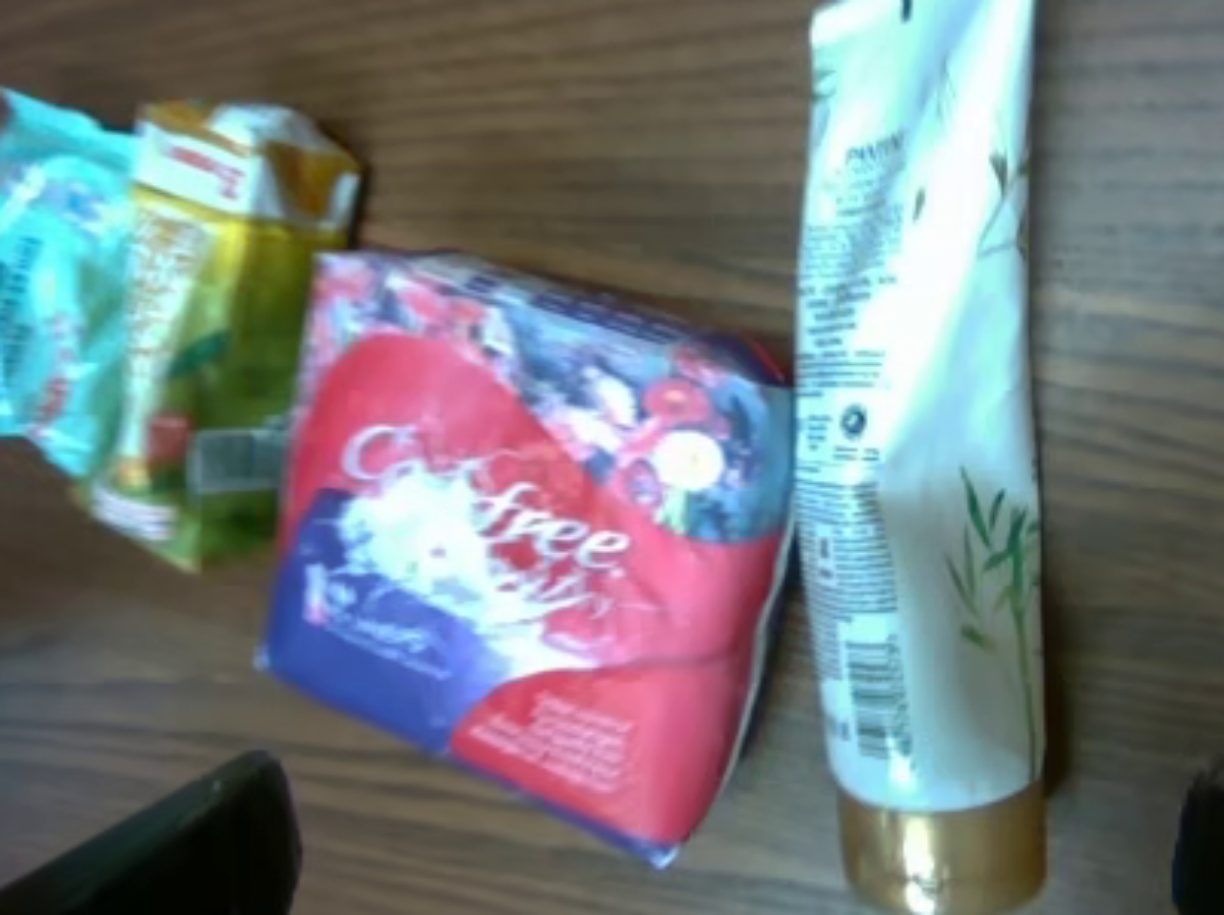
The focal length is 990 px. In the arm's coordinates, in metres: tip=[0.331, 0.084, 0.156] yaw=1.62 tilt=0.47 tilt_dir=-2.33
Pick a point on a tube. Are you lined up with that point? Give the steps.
Tube: at (917, 440)
Spot straight below the gripper: (924, 563)
Error right in the image: about -0.003 m
Error up in the image: about 0.026 m
Image right, in the arm's axes = (cos(yaw), sin(yaw)) = (cos(1.62), sin(1.62)) = (-0.049, 0.999)
Image up, in the arm's axes = (-sin(yaw), cos(yaw)) = (-0.999, -0.049)
Move = error right * image right + error up * image up = -0.003 * (-0.049, 0.999) + 0.026 * (-0.999, -0.049) = (-0.026, -0.004) m
New position = tip + move = (0.331, 0.084) + (-0.026, -0.004) = (0.305, 0.080) m
Distance to move = sqrt((-0.026)^2 + (-0.004)^2) = 0.026 m
Lined up (within 0.02 m)? 0.026 >= 0.02, so no
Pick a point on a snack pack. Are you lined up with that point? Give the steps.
Snack pack: at (532, 568)
Spot straight below the gripper: (924, 563)
Error right in the image: about -0.084 m
Error up in the image: about -0.004 m
Image right, in the arm's axes = (cos(yaw), sin(yaw)) = (cos(1.62), sin(1.62)) = (-0.049, 0.999)
Image up, in the arm's axes = (-sin(yaw), cos(yaw)) = (-0.999, -0.049)
Move = error right * image right + error up * image up = -0.084 * (-0.049, 0.999) + (-0.004) * (-0.999, -0.049) = (0.008, -0.084) m
New position = tip + move = (0.331, 0.084) + (0.008, -0.084) = (0.339, 0.000) m
Distance to move = sqrt(0.008^2 + (-0.084)^2) = 0.084 m
Lined up (within 0.02 m)? 0.084 >= 0.02, so no
